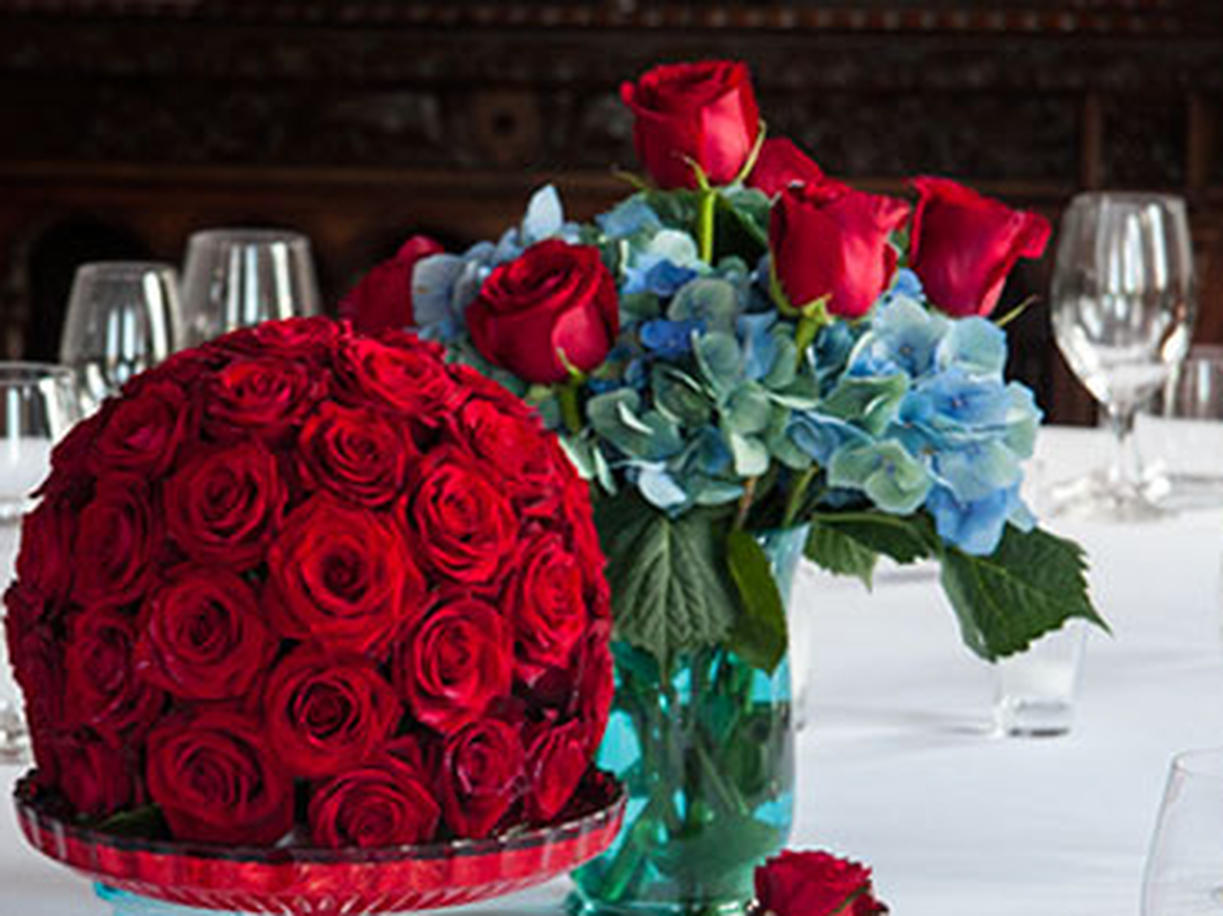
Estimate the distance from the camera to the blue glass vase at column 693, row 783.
About 7.1 ft
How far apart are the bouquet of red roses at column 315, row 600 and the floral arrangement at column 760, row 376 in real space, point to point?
About 1.1 ft
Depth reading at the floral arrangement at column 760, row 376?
About 6.9 ft
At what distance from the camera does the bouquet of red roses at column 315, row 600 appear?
About 6.0 ft
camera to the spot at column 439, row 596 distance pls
About 6.1 ft
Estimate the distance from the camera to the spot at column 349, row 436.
About 6.1 ft
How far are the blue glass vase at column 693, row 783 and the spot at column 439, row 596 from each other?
About 1.1 ft
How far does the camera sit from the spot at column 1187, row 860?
About 5.6 ft
